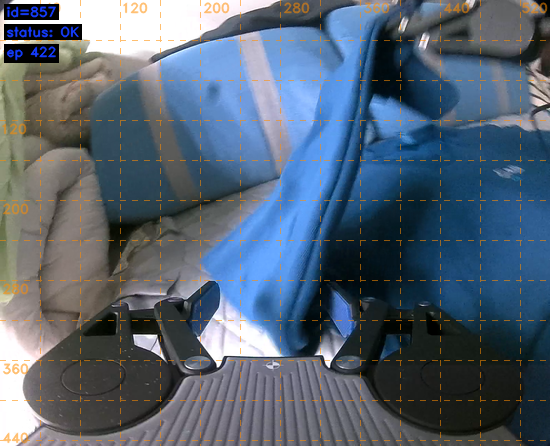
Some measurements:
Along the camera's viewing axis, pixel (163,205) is 47.7 centimeters out.
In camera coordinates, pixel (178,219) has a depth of 46.5 centimeters.
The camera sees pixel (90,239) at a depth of 33.6 centimeters.
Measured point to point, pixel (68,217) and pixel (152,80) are 30.4 centimeters apart.
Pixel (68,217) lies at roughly 31.5 centimeters from the camera.
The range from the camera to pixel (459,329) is 6.8 centimeters.
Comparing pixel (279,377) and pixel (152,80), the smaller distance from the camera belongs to pixel (279,377).
